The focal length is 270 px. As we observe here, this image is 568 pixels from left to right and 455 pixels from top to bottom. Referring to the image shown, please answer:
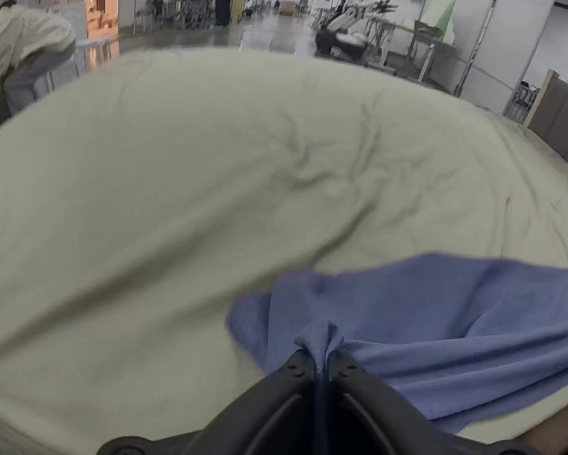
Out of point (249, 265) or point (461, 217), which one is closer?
point (249, 265)

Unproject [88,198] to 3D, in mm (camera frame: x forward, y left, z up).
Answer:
(248, 216, 33)

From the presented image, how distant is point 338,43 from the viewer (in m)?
3.177

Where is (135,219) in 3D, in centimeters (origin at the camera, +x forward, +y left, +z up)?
(23.4, 14.1, 0.8)

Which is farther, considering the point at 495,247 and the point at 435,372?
the point at 495,247

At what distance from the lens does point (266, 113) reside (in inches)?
16.98

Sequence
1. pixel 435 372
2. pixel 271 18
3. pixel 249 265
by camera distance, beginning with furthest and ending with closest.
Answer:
pixel 271 18 → pixel 249 265 → pixel 435 372

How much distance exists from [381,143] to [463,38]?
12.980ft

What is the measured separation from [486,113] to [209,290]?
1.261 m

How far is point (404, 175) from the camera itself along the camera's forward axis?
1.114 feet

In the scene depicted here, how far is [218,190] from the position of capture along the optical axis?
0.896 feet

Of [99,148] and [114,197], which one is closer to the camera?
[114,197]

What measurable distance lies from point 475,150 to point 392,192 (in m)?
0.364

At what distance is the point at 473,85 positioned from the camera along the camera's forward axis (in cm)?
250.9

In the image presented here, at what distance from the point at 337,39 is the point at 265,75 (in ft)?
11.357

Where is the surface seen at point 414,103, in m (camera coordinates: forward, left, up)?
(0.657, -0.361, 0.361)

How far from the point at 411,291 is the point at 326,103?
43.5 cm

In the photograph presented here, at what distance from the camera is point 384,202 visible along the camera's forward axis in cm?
29.0

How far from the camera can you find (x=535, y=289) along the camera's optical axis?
0.618 ft

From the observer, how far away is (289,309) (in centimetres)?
17.9

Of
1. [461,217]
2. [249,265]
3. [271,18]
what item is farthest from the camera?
[271,18]

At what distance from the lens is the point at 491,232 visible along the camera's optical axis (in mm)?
280

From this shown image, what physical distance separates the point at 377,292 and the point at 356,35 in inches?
176.40
